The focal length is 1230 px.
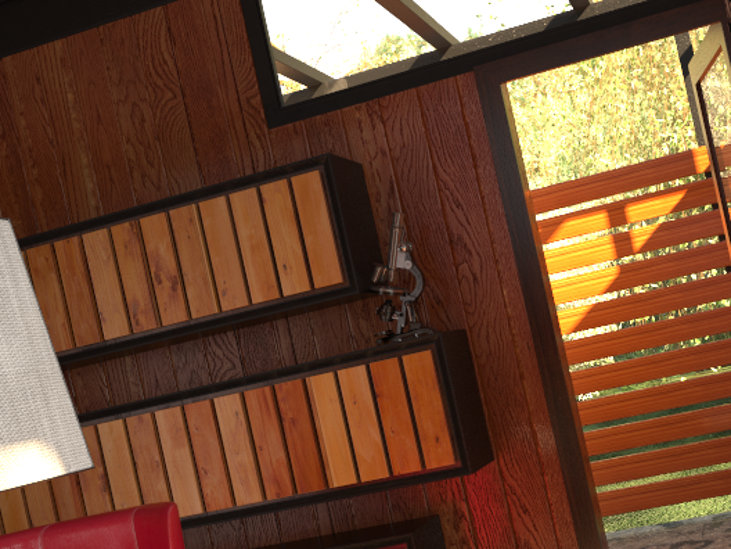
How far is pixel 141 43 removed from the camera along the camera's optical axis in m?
3.88

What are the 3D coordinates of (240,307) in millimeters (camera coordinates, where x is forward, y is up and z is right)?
(3424, -92, -348)

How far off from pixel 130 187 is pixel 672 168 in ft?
11.7

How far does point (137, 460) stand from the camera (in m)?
3.51

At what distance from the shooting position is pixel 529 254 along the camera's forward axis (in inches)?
138

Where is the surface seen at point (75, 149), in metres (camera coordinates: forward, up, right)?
(3.94, 0.39, -0.91)

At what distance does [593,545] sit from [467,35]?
1.50 m

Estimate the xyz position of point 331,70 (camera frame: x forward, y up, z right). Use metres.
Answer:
(3.71, 0.60, -0.10)

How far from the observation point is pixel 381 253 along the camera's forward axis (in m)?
3.63

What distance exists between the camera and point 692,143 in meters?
11.3

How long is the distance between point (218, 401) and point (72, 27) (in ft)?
4.37

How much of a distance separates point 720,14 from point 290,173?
1242 millimetres

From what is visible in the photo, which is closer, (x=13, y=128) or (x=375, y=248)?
(x=375, y=248)

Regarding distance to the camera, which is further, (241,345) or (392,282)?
(241,345)

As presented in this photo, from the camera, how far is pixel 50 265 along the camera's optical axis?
3.60m

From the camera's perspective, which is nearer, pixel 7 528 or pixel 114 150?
pixel 7 528

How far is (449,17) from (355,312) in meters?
0.90

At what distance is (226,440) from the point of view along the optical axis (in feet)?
11.2

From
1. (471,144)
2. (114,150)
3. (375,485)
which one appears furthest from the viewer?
(114,150)

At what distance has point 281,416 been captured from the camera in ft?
11.1

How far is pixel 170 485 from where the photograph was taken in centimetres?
348

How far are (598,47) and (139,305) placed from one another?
1477 millimetres

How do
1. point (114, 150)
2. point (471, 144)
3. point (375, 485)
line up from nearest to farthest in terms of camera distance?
point (375, 485) < point (471, 144) < point (114, 150)
